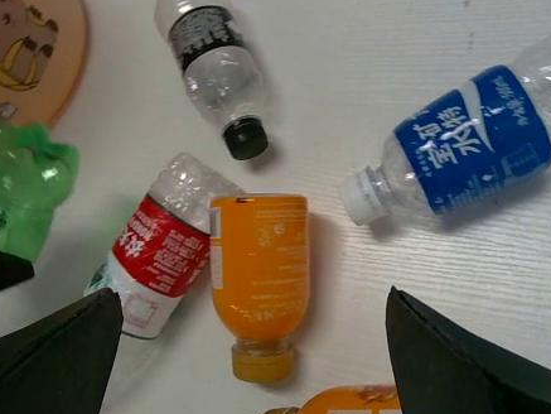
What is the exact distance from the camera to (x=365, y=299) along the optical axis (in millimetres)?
324

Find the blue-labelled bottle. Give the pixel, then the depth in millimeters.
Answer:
[477,144], 261 millimeters

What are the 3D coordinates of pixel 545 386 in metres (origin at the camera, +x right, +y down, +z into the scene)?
(0.042, 0.028, 0.075)

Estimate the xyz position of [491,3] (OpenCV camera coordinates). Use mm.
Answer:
(146, -137, 343)

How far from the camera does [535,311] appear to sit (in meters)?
0.28

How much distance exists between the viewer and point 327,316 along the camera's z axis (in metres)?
0.33

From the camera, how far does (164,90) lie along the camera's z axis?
1.464ft

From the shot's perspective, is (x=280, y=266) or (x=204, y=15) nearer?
(x=280, y=266)

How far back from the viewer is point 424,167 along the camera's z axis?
0.27 metres

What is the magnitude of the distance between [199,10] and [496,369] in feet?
1.16

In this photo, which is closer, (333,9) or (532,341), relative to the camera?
(532,341)

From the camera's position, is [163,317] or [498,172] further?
[163,317]

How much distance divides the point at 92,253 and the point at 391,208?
26.8cm

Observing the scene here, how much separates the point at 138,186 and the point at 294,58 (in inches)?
6.66

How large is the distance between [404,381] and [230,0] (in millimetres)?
359

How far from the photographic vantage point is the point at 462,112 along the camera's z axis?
0.27 metres

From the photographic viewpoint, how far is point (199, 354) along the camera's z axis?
362 millimetres

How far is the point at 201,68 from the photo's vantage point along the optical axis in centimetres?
36.4
